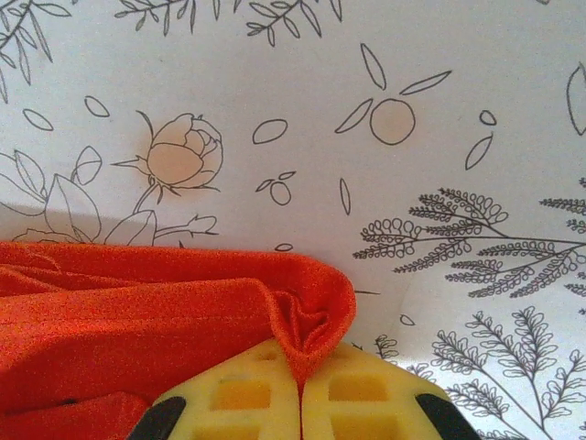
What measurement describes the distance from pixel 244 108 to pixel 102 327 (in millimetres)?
64

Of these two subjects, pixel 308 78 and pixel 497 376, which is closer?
pixel 308 78

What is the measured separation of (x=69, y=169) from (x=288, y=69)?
0.191 feet

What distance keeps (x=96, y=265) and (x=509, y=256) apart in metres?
0.10

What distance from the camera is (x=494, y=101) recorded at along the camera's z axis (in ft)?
0.23

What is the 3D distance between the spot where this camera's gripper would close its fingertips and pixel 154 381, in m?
0.04

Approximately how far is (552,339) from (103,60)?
0.400 feet

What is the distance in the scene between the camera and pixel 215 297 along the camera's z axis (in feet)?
0.28

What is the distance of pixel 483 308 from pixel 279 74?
7.1 cm

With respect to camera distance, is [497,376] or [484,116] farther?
[497,376]

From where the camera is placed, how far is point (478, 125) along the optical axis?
0.07 metres

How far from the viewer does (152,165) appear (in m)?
0.08

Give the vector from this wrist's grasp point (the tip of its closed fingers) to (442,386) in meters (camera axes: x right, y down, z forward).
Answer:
(0.038, 0.009, 0.002)

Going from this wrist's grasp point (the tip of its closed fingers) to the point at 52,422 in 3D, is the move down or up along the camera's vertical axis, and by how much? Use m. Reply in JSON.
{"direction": "down", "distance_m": 0.023}

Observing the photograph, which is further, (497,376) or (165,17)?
(497,376)

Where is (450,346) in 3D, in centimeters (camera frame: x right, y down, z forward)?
(3.9, 3.2, 9.0)

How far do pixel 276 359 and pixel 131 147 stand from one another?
5.8cm

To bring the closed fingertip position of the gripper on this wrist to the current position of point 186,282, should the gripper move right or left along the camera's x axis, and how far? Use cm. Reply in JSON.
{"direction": "left", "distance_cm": 2.7}

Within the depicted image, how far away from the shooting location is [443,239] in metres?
0.08

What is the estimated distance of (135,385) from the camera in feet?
0.32

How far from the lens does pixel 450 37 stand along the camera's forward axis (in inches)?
2.61

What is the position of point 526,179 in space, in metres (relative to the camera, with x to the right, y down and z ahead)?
(0.048, -0.008, 0.074)

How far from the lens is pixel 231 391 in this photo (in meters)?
0.07

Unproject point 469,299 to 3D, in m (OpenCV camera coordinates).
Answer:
(0.042, 0.019, 0.085)

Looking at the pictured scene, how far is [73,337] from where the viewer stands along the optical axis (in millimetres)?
89
